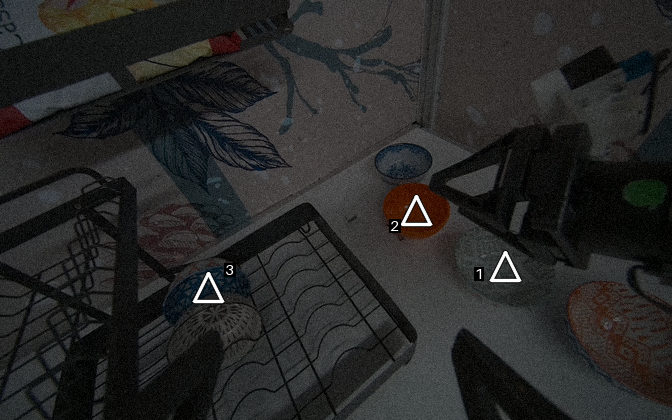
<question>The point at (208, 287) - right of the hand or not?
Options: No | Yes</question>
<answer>No</answer>
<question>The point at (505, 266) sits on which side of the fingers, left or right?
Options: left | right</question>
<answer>right</answer>
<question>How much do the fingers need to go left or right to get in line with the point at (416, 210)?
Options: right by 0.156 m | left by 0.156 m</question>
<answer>right by 0.156 m</answer>
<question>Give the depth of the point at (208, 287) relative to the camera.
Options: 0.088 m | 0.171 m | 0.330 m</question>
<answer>0.330 m</answer>
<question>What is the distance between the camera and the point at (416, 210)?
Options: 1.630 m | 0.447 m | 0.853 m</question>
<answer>0.447 m</answer>
